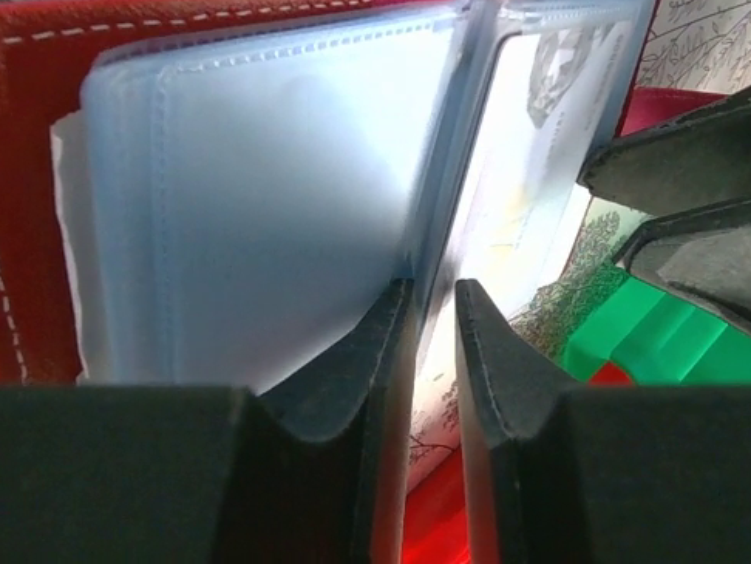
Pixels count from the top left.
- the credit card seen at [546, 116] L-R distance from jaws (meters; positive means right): +0.024
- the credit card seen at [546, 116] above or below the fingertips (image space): above
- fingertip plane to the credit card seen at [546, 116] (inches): 1.1
